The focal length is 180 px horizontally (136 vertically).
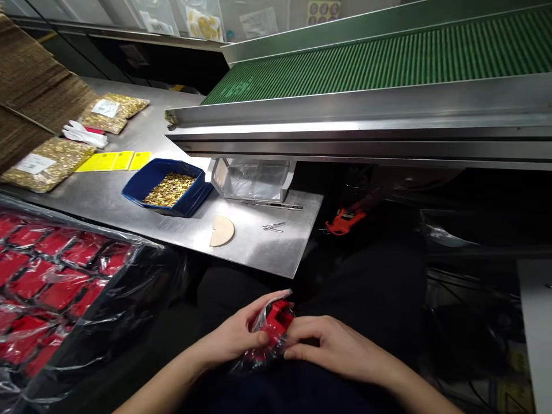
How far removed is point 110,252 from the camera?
1.334 feet

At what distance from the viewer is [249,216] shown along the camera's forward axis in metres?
0.473

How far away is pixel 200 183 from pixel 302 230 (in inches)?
11.55

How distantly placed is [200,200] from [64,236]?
1.070 ft

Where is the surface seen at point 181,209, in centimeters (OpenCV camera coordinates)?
(-22.0, 0.7, 41.6)

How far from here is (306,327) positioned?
28.0 cm

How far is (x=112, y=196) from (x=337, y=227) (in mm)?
641

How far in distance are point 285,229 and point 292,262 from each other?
10.3cm

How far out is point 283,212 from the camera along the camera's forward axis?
1.551ft

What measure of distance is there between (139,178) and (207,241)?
0.863 feet

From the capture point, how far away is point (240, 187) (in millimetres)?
485

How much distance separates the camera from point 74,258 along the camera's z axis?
1.306 feet

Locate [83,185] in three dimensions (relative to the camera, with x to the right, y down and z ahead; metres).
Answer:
(-0.568, -0.082, 0.520)

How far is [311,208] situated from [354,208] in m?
0.157

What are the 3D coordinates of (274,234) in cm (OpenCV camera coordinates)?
(-0.5, 8.9, 45.0)

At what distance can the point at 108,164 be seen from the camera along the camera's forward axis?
55.0 centimetres

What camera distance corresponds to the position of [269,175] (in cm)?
51.1

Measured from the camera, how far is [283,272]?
0.416m
